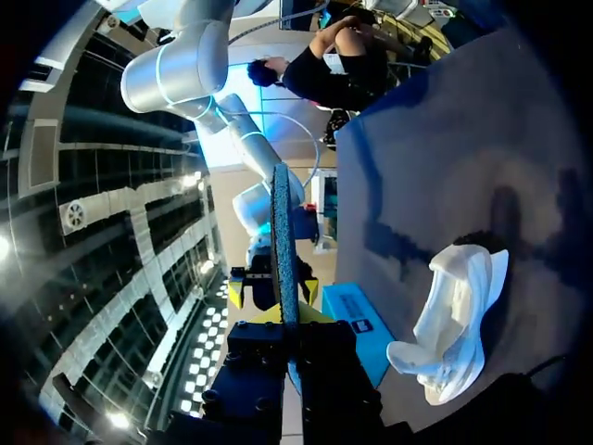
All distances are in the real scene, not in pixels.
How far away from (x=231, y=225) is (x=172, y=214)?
14.401ft

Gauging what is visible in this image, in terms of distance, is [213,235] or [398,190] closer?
[398,190]

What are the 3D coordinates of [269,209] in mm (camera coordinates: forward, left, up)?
(456, 60, 40)

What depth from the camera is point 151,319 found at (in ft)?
12.265

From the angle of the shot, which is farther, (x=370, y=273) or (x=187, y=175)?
(x=187, y=175)

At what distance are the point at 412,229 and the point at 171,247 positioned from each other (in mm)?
6382

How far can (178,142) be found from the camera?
5.493 meters

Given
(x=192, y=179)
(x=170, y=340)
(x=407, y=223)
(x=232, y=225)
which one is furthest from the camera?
(x=192, y=179)

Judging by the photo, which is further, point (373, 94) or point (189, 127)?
point (189, 127)

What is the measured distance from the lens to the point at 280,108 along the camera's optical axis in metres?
1.740

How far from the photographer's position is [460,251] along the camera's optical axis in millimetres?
160

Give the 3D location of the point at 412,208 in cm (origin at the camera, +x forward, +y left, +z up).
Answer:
(37.8, -26.1, 4.2)

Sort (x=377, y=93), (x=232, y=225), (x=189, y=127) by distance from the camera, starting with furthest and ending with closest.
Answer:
1. (x=189, y=127)
2. (x=232, y=225)
3. (x=377, y=93)

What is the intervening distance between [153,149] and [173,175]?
1.286 m

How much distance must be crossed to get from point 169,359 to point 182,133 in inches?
282.08

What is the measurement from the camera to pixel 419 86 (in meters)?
0.265

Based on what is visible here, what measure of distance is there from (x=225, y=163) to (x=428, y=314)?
208.1 centimetres

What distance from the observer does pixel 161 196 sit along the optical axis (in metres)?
4.881

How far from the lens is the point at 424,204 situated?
0.334 metres

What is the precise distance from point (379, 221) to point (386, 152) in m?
0.201

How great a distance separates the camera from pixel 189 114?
39.9 centimetres

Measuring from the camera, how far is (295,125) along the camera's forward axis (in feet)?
6.003

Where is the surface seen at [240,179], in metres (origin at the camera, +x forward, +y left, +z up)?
(2.203, 0.641, 0.560)
